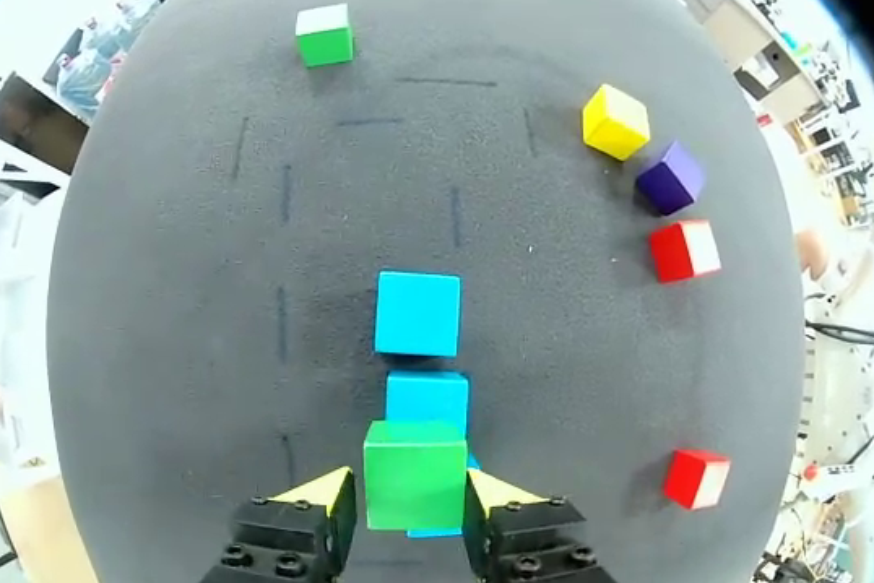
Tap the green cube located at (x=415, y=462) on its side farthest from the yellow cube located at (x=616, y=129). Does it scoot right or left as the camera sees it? right
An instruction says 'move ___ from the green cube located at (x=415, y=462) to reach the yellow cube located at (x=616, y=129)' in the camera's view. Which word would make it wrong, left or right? left
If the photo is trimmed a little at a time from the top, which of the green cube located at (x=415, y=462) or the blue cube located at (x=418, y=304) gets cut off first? the blue cube
